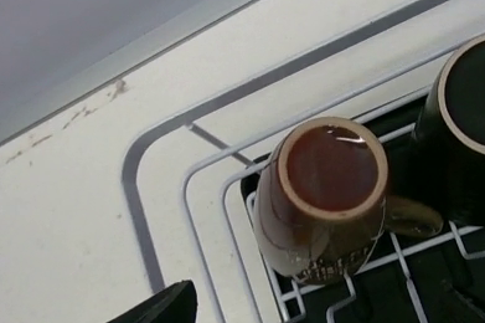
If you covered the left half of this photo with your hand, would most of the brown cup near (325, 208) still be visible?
yes
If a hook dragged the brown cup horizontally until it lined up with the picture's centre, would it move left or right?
left
